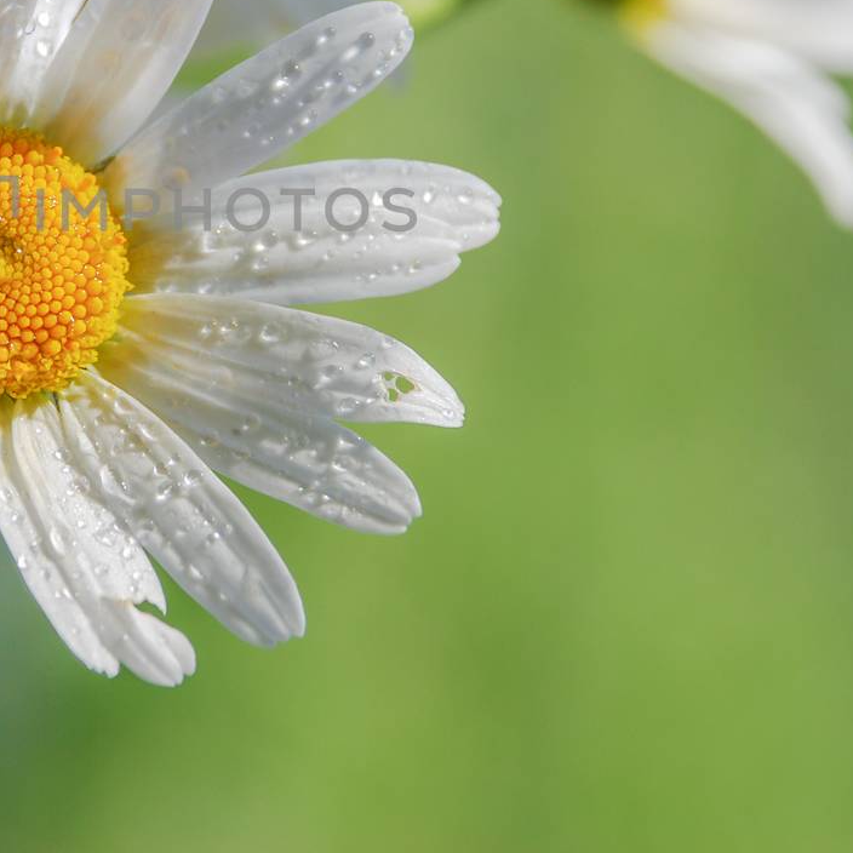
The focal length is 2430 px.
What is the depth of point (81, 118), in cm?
13.2
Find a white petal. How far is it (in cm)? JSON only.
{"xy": [320, 233], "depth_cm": 12.8}
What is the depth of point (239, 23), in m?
0.15
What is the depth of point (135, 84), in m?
0.13
